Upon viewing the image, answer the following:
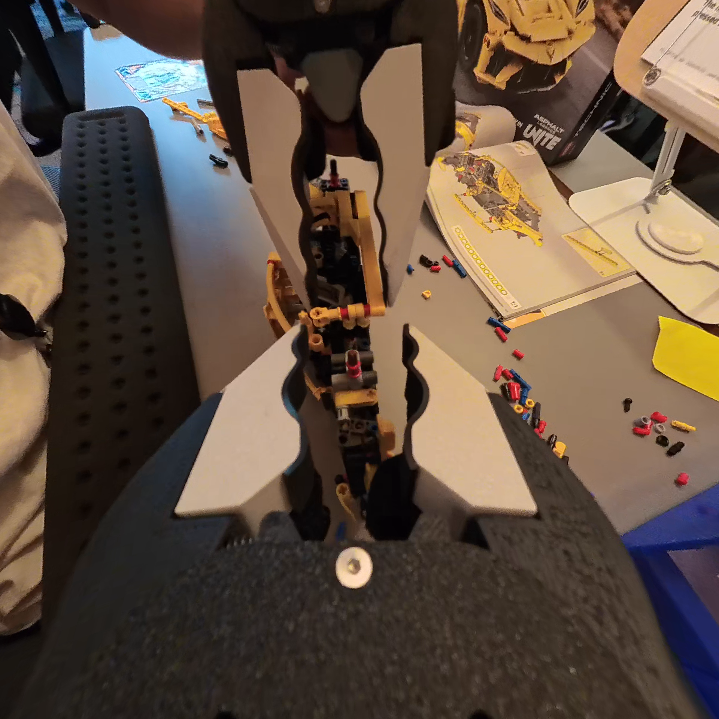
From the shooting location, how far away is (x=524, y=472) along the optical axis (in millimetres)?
69

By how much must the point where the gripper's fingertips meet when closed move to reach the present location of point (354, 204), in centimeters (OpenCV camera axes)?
(-0.3, -8.8, 4.8)

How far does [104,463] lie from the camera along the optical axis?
0.209 m

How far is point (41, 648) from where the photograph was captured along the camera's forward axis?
0.582 feet

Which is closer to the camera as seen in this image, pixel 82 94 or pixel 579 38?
pixel 579 38

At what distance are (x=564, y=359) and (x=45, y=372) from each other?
17.68 inches

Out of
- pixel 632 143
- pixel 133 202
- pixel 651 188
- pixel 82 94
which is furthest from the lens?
pixel 632 143

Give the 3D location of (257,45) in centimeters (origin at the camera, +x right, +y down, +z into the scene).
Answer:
(-4.0, -12.2, 11.7)

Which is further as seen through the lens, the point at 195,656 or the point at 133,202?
the point at 133,202

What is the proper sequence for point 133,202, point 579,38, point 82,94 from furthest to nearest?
point 82,94, point 579,38, point 133,202

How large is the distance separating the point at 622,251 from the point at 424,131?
381 millimetres

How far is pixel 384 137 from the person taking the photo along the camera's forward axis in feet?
0.412

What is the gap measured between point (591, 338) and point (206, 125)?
575mm

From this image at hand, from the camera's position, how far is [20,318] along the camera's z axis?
0.720ft

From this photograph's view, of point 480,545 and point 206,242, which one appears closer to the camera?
point 480,545

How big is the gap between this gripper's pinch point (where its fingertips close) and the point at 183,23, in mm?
260

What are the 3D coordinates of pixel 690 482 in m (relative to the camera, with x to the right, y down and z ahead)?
(0.269, 0.100, 0.245)

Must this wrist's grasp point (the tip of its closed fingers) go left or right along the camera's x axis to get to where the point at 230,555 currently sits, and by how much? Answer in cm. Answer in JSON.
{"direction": "left", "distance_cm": 2.1}

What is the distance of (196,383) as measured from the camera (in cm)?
25.5

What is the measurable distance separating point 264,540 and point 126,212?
0.397 m

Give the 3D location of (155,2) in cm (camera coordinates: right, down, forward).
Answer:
(-14.0, -24.6, 20.7)

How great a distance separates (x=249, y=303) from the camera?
30.2cm

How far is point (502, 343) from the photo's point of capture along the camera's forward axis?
0.299m

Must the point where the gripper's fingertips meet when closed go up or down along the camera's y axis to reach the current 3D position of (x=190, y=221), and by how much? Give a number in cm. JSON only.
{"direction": "up", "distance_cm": 14.4}

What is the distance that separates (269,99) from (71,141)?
0.429 meters

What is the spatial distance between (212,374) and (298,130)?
0.204 m

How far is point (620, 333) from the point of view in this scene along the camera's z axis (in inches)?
12.30
